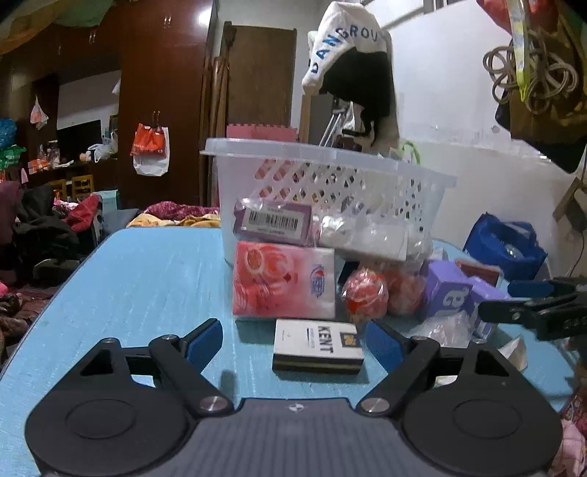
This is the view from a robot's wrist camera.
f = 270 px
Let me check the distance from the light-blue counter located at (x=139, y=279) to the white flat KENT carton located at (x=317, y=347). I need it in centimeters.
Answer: 18.0 centimeters
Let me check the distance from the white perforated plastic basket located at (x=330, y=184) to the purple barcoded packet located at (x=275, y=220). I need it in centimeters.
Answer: 7.2 centimeters
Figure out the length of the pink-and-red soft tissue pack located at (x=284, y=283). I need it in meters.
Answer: 0.072 meters
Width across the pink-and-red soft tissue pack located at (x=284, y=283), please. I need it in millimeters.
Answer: 51 millimeters
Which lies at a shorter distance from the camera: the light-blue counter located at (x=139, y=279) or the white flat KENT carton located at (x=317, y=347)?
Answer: the white flat KENT carton
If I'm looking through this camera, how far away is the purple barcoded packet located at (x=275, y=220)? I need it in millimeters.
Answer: 204 millimeters
